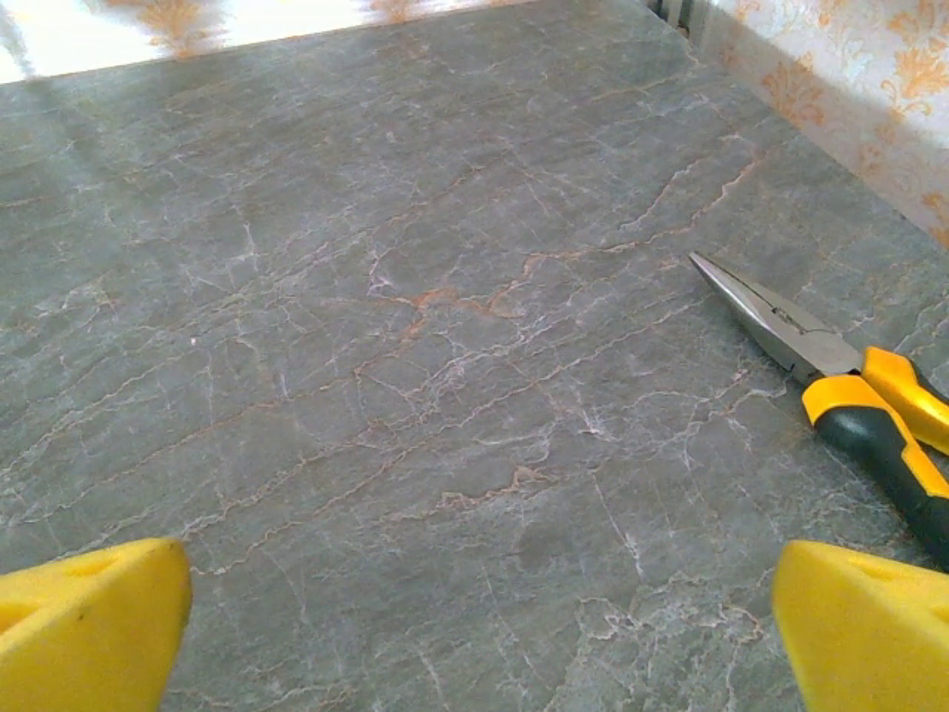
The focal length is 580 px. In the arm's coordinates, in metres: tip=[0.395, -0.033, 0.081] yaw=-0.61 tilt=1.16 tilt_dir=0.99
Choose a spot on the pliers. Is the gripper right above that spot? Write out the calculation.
Pliers: at (871, 404)
Going straight down, the gripper lands at: (499, 663)
Offset right in the picture ≈ 0.110 m
Offset up in the picture ≈ 0.063 m
Picture right, in the arm's axes = (cos(yaw), sin(yaw)) = (cos(-0.61), sin(-0.61)) = (0.820, -0.573)
Picture up, in the arm's axes = (-sin(yaw), cos(yaw)) = (0.573, 0.820)
Move = offset right × picture right + offset up × picture up = 0.110 × (0.820, -0.573) + 0.063 × (0.573, 0.820) = (0.126, -0.011) m
New position = tip + move = (0.395, -0.033) + (0.126, -0.011) = (0.521, -0.044) m
Length of the move = √(0.126² + (-0.011)²) = 0.126 m
Lined up (within 0.02 m)? 0.126 ≥ 0.02, so no
